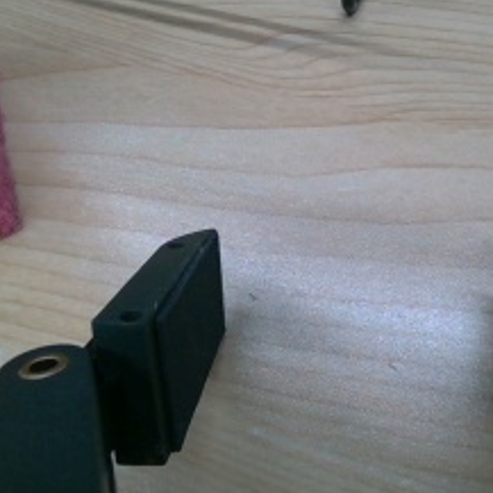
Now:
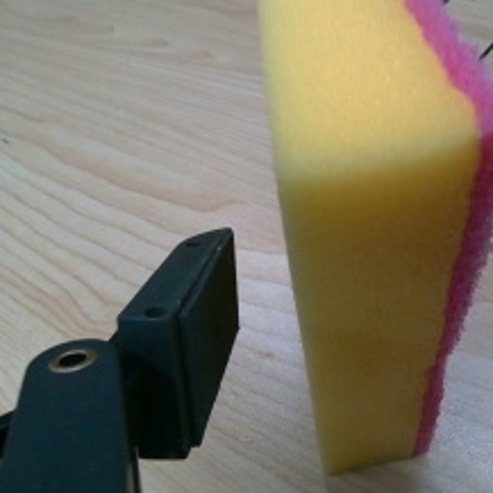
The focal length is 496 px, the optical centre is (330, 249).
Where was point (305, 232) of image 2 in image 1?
moved
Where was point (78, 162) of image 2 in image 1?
out of view
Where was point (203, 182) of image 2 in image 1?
out of view
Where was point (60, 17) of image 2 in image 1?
out of view
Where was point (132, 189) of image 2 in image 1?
out of view
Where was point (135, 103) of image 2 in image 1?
out of view
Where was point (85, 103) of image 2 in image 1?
out of view
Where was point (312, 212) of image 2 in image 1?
moved
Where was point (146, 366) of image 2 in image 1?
on the gripper
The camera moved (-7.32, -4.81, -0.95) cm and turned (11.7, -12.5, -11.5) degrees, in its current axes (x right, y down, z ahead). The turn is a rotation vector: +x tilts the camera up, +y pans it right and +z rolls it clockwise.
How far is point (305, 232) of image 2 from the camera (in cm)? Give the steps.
Match in image 1: it moved, so can't triangulate
Depth by eye ≈ 6.5 cm
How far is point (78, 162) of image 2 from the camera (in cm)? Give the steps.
Match in image 1: out of view, so can't triangulate
Depth by eye ≈ 23.8 cm
